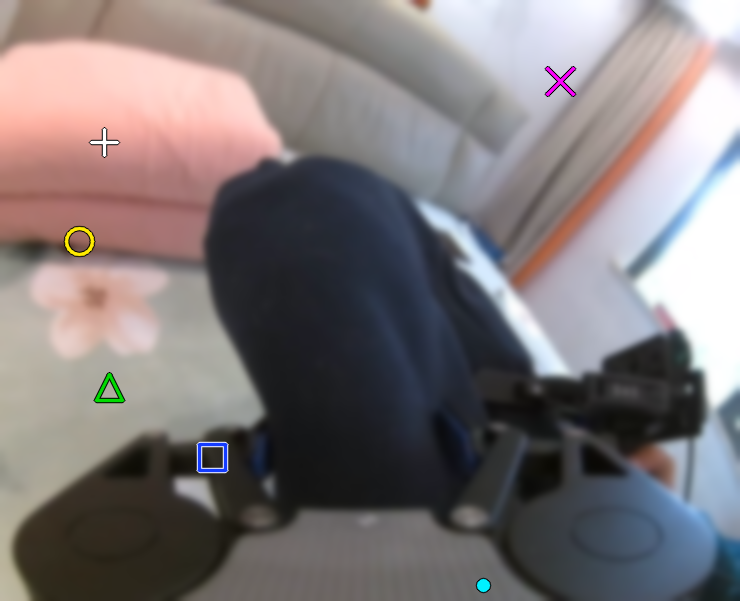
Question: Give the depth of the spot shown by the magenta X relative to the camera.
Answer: 55.3 inches

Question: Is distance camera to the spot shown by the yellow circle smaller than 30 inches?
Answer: yes

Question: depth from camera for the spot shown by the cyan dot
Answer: 1.6 inches

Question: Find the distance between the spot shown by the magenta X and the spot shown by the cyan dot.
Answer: 80.0 inches

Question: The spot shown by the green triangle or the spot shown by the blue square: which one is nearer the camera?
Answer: the spot shown by the blue square

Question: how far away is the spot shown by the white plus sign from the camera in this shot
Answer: 11.0 inches

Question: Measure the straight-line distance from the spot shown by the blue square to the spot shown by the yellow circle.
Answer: 15.5 inches

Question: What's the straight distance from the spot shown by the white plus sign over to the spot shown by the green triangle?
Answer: 10.3 inches

